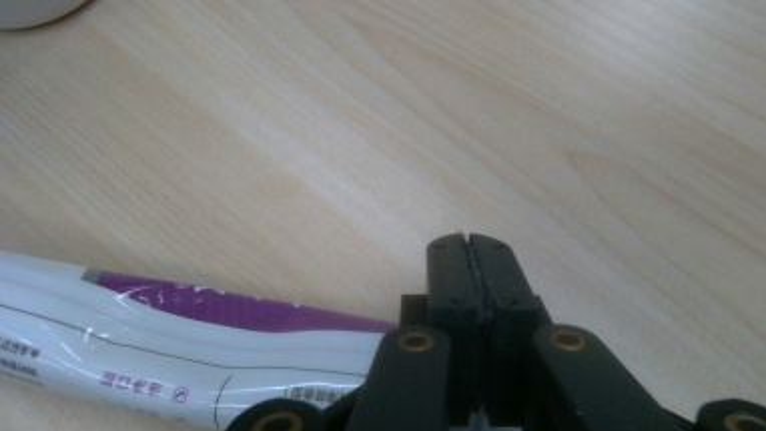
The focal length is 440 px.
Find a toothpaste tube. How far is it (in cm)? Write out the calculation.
Pixel: (181, 351)
Edges: (172, 418), (196, 288)
Apparent size = sqrt((196 - 172)^2 + (418 - 288)^2) = 132 px
Physical size ≈ 3.0 cm
Distance from the camera = focal length * physical size / apparent size = 440 * 3.0 / 132 = 10.0 cm
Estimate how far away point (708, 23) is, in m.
0.167
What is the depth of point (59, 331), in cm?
9.4
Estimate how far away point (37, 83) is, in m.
0.167
